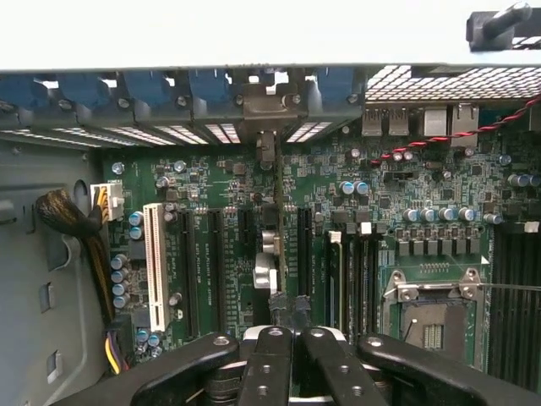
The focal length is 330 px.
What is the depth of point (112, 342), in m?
0.207
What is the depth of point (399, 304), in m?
0.242
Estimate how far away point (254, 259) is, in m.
0.235
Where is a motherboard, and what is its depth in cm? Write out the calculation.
Pixel: (373, 244)
Opposite edges: (110, 246), (494, 246)
Apparent size = 494 − 110 = 384 px
Actual size ≈ 27.6 cm
Distance = focal length × actual size / apparent size = 330 × 27.6 / 384 = 23.7 cm
